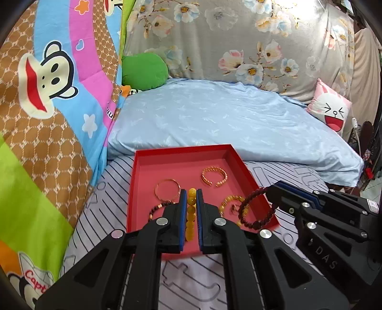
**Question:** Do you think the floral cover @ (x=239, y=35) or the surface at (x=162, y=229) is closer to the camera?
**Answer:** surface at (x=162, y=229)

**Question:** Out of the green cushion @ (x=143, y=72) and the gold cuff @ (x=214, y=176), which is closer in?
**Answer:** gold cuff

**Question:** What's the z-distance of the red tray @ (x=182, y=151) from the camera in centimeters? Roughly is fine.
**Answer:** 36

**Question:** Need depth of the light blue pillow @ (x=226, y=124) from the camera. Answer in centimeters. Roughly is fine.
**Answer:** 49

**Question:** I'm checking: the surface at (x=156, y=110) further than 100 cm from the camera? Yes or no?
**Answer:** no

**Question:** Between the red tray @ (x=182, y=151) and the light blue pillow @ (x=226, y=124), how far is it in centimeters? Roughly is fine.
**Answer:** 22

